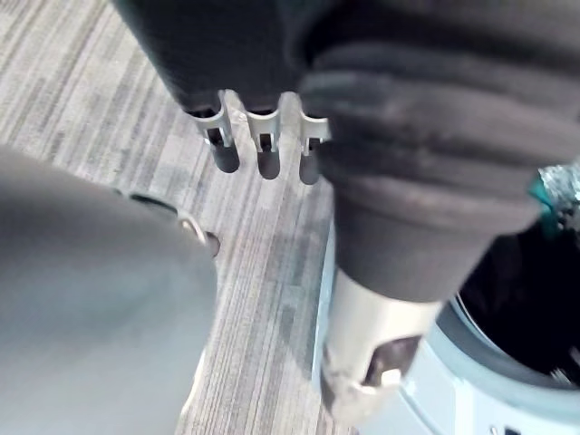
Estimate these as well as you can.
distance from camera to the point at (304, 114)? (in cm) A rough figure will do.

10 centimeters

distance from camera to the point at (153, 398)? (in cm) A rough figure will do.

8 centimeters

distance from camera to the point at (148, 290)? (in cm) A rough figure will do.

9 centimeters

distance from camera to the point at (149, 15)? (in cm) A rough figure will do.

5 centimeters

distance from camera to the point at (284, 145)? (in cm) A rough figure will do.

67 centimeters

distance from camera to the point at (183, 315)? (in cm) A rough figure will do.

9 centimeters

